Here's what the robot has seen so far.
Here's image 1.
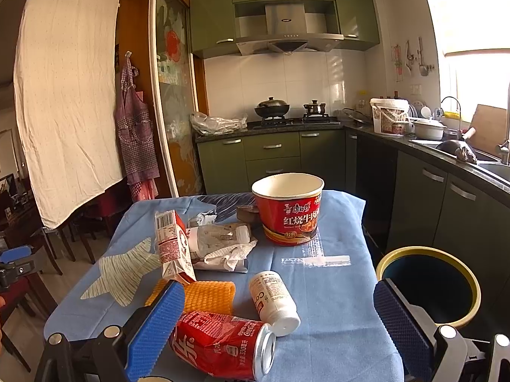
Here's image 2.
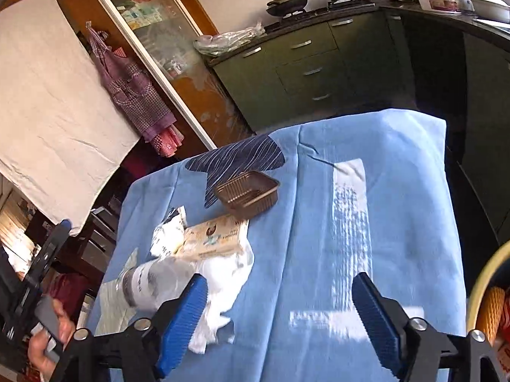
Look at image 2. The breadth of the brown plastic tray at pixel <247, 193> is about 70 millimetres.
